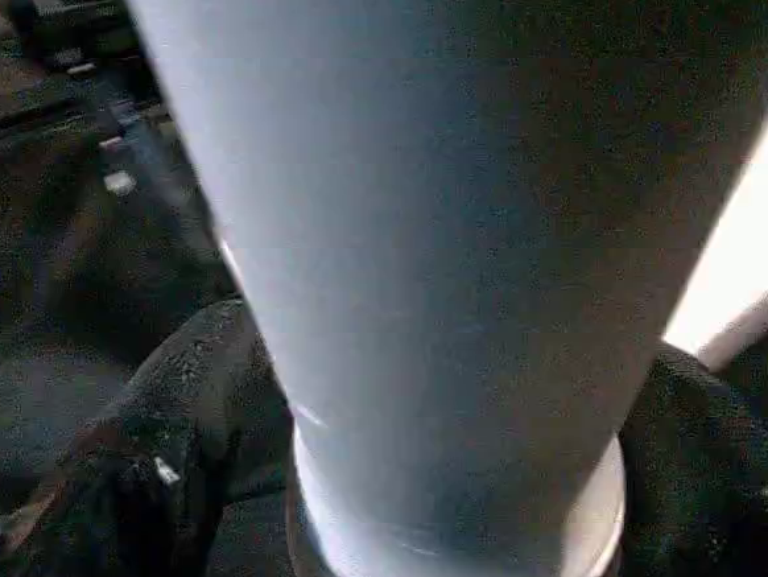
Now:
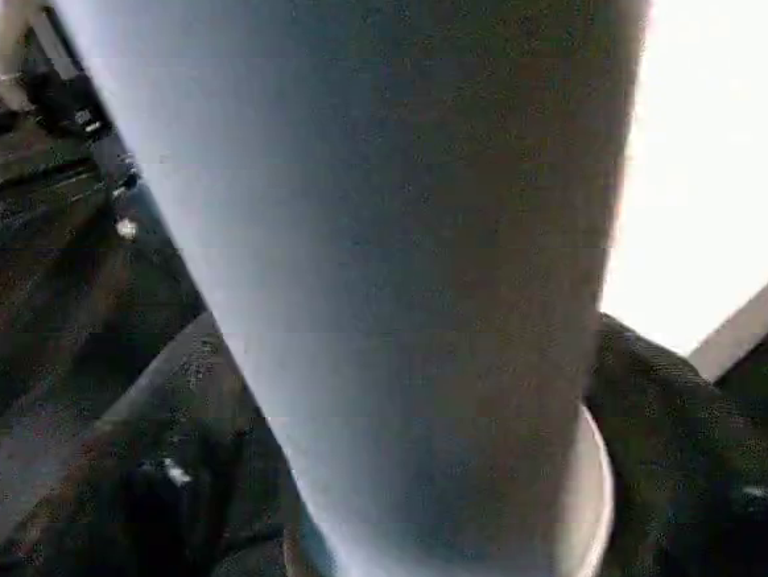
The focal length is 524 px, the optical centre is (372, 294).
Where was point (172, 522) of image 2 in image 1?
on the gripper
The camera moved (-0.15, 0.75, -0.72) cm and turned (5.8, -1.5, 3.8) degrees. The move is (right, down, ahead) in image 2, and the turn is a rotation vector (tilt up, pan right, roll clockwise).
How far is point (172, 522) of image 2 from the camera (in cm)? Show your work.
In image 1: it moves with the camera, so can't triangulate
Depth ≈ 6.8 cm
